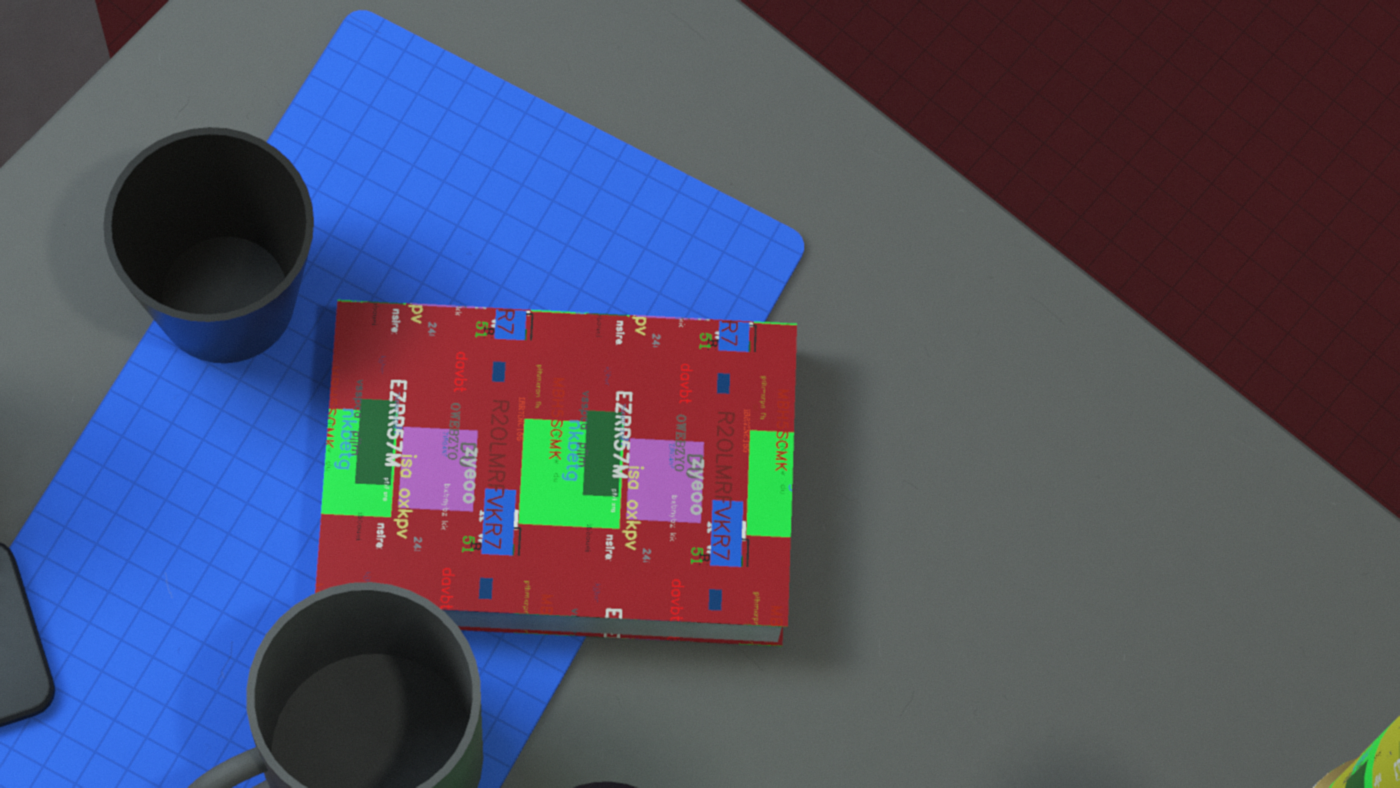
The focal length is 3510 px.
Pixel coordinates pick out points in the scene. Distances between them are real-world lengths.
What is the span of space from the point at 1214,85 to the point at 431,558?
1.266m

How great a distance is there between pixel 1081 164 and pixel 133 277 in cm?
122.1

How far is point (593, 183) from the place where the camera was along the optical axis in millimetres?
1461

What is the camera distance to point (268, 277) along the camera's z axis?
143.6 cm

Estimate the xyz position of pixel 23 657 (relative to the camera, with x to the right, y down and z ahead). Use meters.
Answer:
(-0.265, 0.103, 1.375)

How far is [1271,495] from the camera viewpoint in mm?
1434

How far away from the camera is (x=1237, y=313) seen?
8.057 ft

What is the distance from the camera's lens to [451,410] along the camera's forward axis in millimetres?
1394

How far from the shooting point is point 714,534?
1382mm

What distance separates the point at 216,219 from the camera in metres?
1.428

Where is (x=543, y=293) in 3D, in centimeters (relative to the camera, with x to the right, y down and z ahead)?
(-6.4, -4.1, 144.4)

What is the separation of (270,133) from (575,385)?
0.179 metres

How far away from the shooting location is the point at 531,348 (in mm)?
1404

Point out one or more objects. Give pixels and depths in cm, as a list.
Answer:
- book (564,469): 138.8 cm

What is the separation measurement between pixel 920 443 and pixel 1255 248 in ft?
3.571
